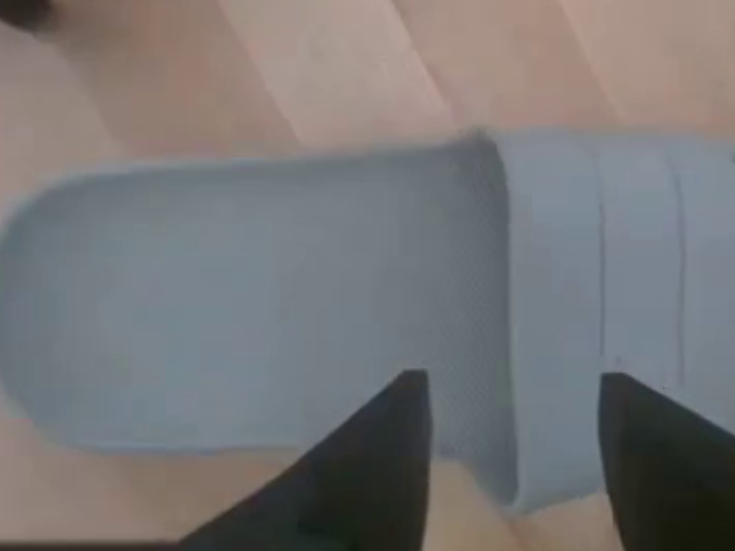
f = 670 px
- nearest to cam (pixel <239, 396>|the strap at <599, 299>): the strap at <599, 299>
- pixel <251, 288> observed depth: 0.204 m
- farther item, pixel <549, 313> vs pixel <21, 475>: pixel <21, 475>
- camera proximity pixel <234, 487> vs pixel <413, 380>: pixel <413, 380>
